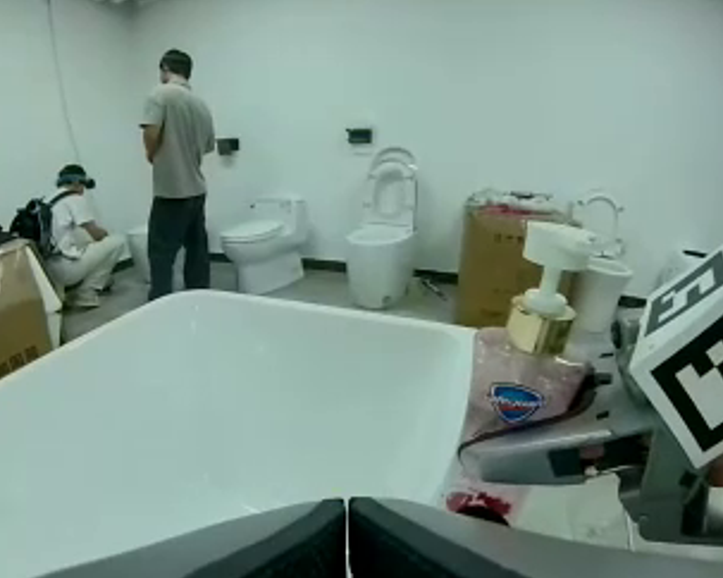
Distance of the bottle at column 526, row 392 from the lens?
19.7 cm.
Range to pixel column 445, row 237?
257.7 cm.
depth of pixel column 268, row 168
277.9 cm.
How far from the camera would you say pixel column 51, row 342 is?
121.4 cm.
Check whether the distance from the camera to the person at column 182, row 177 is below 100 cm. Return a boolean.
False
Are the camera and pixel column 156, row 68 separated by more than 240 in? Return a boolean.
False
